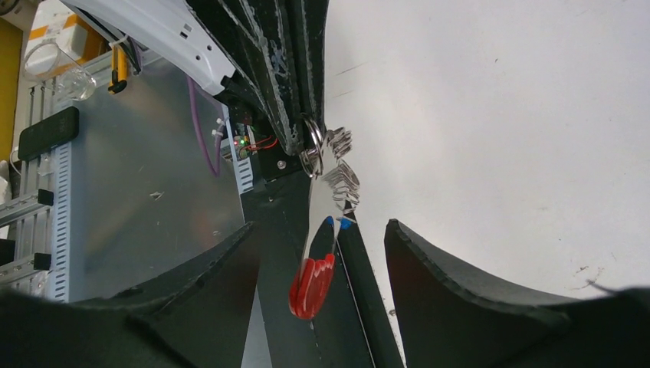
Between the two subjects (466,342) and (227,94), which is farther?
(227,94)

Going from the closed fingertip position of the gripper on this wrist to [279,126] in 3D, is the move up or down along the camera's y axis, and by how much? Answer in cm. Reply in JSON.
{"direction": "up", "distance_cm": 4.0}

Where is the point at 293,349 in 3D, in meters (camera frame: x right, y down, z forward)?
(-0.041, 0.212, 0.431)

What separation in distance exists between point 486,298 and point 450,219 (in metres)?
0.391

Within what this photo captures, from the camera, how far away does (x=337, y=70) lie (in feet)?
1.798

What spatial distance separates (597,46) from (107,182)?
81.1cm

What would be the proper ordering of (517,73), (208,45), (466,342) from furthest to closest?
(517,73), (208,45), (466,342)

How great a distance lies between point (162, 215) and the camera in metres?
0.548

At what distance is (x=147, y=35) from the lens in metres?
0.382

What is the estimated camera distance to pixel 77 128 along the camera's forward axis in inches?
25.91

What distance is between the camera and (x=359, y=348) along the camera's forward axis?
413 mm

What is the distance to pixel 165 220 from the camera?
1.783ft

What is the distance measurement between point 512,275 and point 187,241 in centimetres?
46.1

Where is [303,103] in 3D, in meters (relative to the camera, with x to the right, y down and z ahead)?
(-0.008, -0.029, 0.114)

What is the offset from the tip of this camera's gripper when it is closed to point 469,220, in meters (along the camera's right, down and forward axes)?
(0.187, 0.025, 0.275)

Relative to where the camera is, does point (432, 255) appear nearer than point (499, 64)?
Yes

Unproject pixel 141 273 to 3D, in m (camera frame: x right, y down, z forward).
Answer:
(-0.294, 0.138, 0.525)

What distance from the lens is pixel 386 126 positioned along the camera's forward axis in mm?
495

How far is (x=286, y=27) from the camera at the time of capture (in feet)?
0.326

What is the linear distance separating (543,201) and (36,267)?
79.3 cm

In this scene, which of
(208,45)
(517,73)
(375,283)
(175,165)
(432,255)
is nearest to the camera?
(432,255)

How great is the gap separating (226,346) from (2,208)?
790mm

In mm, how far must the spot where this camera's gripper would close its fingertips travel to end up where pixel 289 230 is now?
339

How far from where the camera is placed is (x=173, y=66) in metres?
0.650

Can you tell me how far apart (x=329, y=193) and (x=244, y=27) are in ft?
0.213

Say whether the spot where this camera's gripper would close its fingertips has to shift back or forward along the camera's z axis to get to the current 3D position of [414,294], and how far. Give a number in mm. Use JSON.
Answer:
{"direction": "back", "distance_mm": 48}

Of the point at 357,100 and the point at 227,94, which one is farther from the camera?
the point at 357,100
